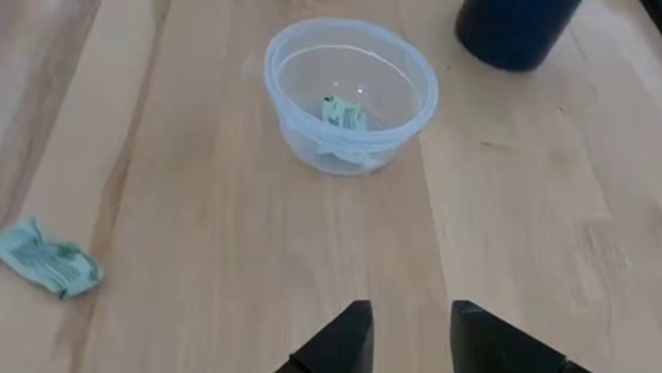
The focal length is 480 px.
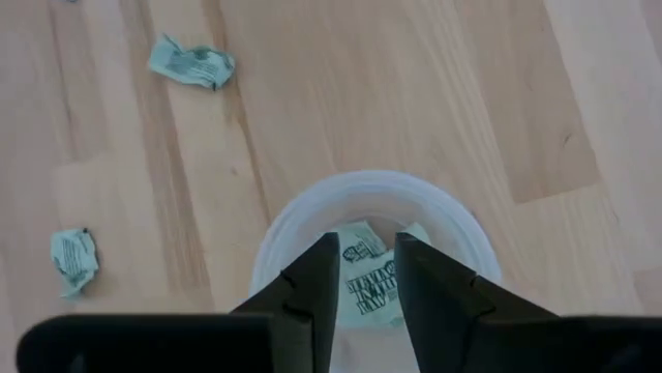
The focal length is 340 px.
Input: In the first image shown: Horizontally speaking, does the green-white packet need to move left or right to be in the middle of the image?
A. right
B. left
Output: A. right
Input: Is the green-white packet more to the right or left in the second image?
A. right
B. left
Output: B. left
